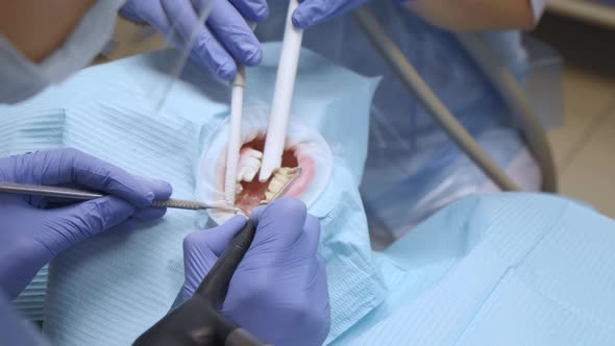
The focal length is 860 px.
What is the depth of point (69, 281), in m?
0.584
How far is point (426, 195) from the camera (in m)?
0.814
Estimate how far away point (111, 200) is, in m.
0.573
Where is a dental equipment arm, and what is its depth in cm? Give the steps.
Position in the image: (431, 98)
Edges: (353, 10), (508, 190)
Size in the image = √((508 − 353)² + (190 − 10)²) = 238 px
Actual size ≈ 20.9 cm
Depth = focal length × actual size / size in the image = 860 × 20.9 / 238 = 75.5 cm
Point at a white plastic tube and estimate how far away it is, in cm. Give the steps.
Position in the image: (235, 133)
Edges: (228, 202), (240, 65)
Size in the image = √((240 − 228)² + (202 − 65)²) = 138 px
Actual size ≈ 9.7 cm
Depth = focal length × actual size / size in the image = 860 × 9.7 / 138 = 60.4 cm
